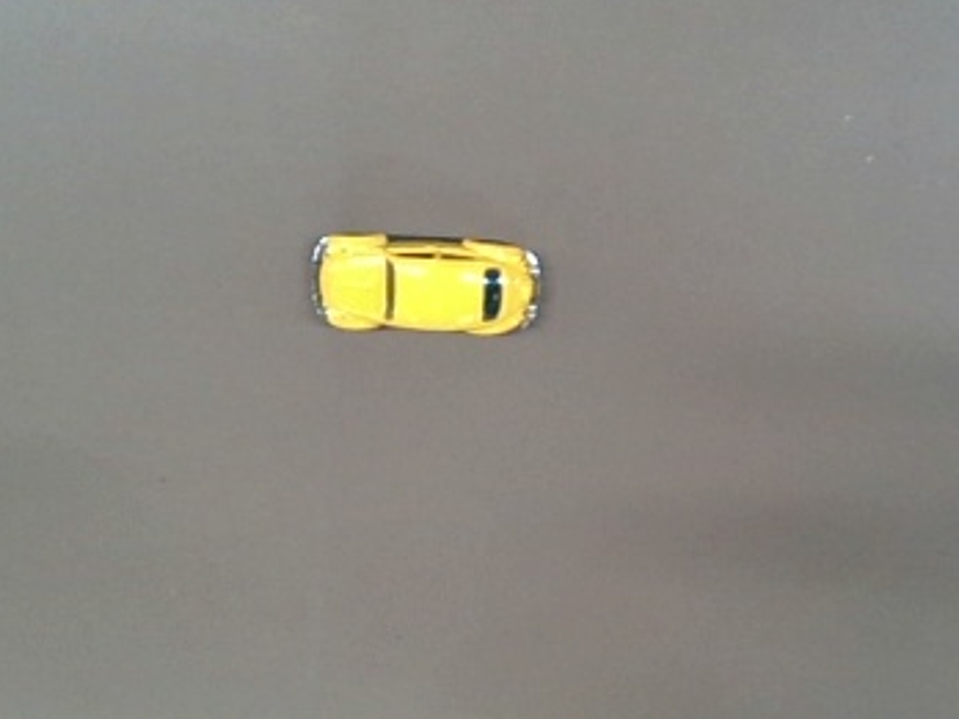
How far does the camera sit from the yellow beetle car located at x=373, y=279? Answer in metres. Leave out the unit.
0.514
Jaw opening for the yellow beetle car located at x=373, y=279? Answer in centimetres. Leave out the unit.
4.4
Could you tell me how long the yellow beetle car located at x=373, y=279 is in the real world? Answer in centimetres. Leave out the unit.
11.1
